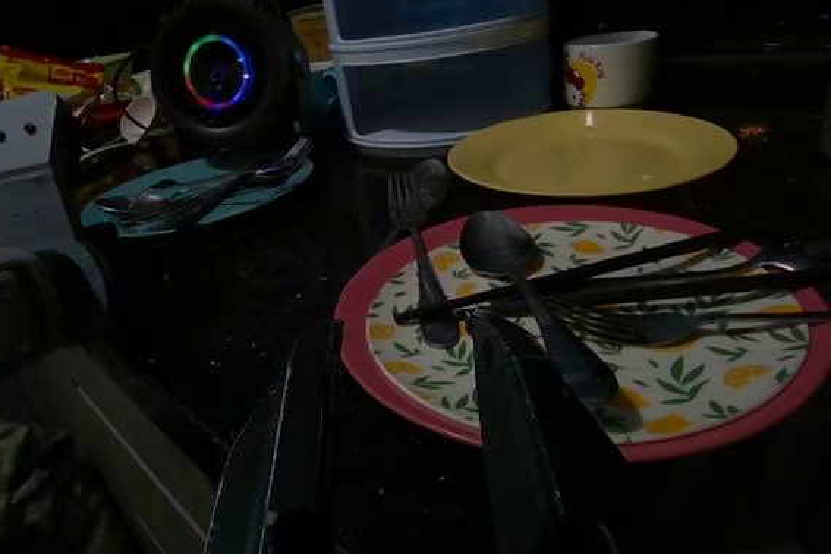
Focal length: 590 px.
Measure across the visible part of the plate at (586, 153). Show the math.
Actual span ≈ 20.9 cm
Edge pixels: (450, 153), (735, 153)
Apparent span = 735 - 450 = 285 px
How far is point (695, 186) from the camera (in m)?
0.400
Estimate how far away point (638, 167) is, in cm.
44.4
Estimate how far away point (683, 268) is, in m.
0.292
